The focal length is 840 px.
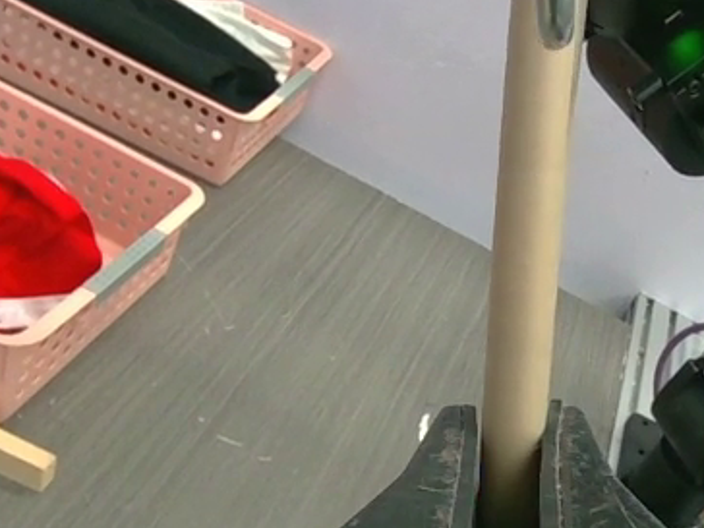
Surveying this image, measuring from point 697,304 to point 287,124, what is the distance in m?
0.499

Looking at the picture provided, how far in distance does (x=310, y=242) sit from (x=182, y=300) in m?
0.150

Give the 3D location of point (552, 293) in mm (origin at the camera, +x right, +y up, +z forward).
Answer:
(29, -4, 118)

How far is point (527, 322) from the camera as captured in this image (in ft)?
0.384

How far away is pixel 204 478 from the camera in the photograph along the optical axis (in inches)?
21.82

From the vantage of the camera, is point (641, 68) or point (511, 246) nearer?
point (511, 246)

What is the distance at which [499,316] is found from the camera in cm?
11.9

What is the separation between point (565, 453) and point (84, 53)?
73.2 cm

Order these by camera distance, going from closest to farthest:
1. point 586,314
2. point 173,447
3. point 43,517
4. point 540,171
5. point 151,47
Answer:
point 540,171, point 43,517, point 173,447, point 151,47, point 586,314

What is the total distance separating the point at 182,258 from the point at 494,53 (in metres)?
0.367

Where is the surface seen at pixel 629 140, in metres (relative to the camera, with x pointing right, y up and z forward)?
(0.282, 0.127, 0.824)

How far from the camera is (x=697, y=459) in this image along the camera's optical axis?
1.822 feet

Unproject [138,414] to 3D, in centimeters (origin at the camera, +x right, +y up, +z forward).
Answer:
(-13.7, -10.0, 57.9)

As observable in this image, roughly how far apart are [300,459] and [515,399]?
1.597 ft

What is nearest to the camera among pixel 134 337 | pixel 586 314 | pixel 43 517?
pixel 43 517

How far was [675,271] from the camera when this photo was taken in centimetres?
87.2

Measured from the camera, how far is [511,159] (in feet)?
0.382

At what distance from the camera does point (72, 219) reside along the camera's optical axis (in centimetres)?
56.9

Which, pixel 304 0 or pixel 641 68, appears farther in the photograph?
pixel 304 0

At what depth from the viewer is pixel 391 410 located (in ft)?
2.135

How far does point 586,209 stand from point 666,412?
1.125 feet

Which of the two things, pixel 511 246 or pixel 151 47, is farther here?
pixel 151 47

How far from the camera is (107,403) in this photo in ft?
1.899
